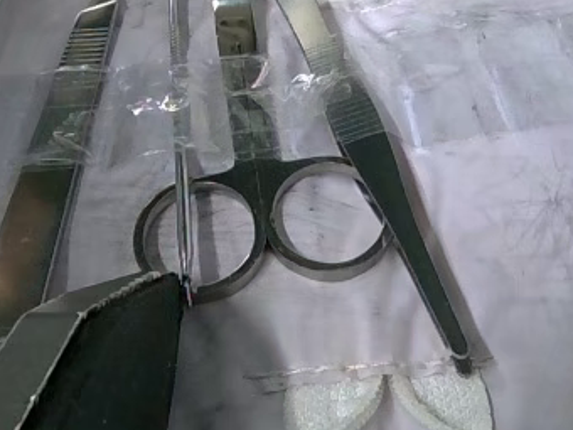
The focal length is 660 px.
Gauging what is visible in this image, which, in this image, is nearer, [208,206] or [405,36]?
[208,206]

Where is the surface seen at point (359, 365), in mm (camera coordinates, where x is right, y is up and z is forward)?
(10, -21, 92)

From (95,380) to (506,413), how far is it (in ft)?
0.171

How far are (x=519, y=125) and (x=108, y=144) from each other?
0.076 metres

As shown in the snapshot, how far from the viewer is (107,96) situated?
13.6 centimetres

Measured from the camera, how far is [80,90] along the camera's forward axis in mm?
138

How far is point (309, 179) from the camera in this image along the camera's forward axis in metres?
0.116

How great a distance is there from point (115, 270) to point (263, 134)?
37 mm

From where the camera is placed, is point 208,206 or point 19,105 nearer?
point 208,206

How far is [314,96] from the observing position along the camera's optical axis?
0.127m

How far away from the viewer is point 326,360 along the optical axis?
0.094 metres

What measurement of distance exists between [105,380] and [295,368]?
0.029 meters

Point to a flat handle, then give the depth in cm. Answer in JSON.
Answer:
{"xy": [39, 233], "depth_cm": 11.3}

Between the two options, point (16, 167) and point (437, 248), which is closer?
point (437, 248)

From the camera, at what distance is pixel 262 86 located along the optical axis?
0.431 ft

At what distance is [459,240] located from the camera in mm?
105

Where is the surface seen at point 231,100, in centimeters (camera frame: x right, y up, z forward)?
(-1.0, 2.2, 13.0)

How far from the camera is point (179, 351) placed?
0.097 meters
